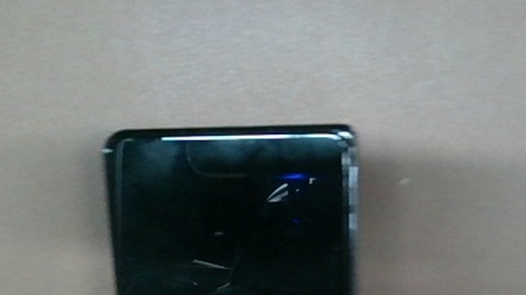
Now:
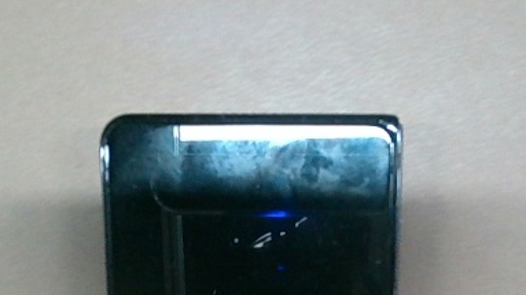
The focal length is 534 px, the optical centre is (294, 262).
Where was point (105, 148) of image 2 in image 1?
moved
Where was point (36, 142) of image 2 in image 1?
out of view
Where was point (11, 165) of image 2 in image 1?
out of view
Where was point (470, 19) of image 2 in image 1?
out of view
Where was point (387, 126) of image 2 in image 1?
moved
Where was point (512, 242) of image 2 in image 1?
out of view
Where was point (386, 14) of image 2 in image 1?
out of view
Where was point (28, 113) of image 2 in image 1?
out of view
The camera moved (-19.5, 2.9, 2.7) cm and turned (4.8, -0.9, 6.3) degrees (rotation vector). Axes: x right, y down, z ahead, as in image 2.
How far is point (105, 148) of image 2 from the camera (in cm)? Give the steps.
In image 1: it moved, so can't triangulate
Depth ≈ 12.5 cm
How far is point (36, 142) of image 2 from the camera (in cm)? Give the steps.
In image 1: out of view, so can't triangulate
Depth ≈ 13.9 cm
